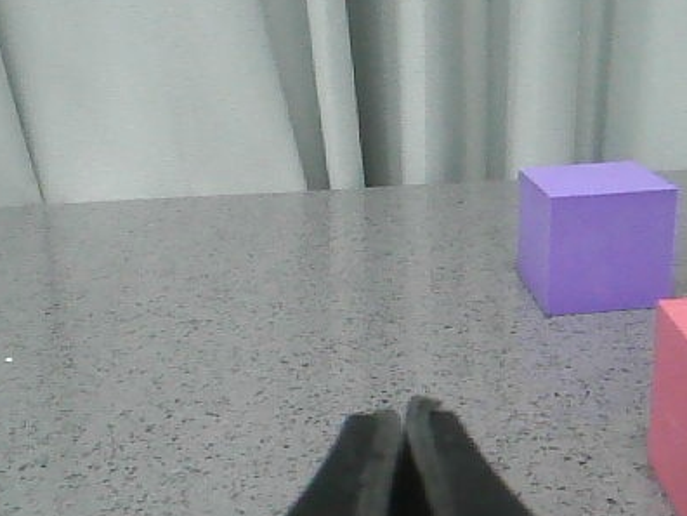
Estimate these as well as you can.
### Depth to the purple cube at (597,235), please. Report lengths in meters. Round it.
0.39 meters

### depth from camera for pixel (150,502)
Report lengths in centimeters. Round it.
28 centimeters

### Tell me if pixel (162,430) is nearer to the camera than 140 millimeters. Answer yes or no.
No

